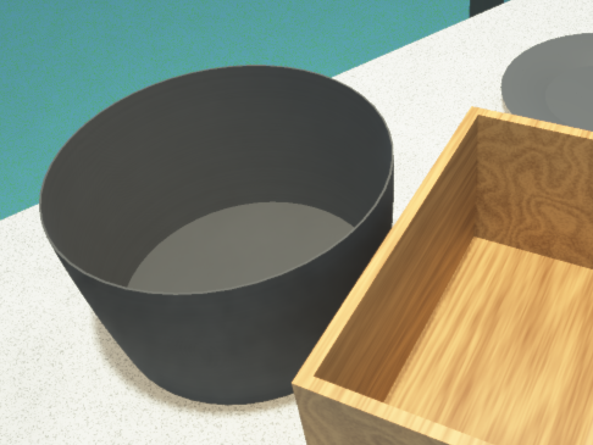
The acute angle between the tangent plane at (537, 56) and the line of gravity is 76°.
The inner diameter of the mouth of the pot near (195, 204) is 0.236 meters.
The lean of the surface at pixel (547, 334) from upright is 90°.
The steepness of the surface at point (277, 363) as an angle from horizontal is 83°.
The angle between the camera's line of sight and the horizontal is 43°.
